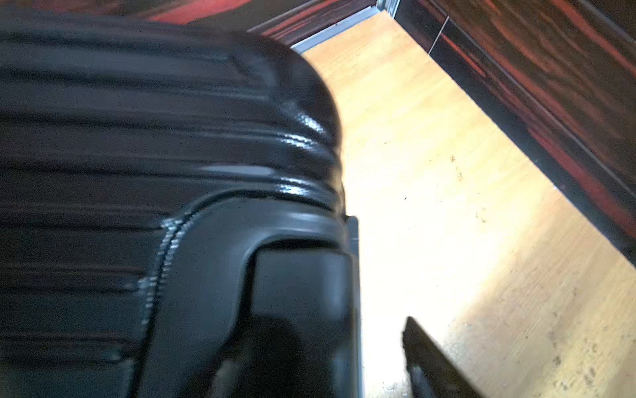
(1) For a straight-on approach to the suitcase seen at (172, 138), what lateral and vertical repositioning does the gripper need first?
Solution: Approximately 63 mm left and 67 mm up.
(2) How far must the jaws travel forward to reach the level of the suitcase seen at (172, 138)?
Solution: The suitcase seen at (172, 138) is 33 mm ahead.
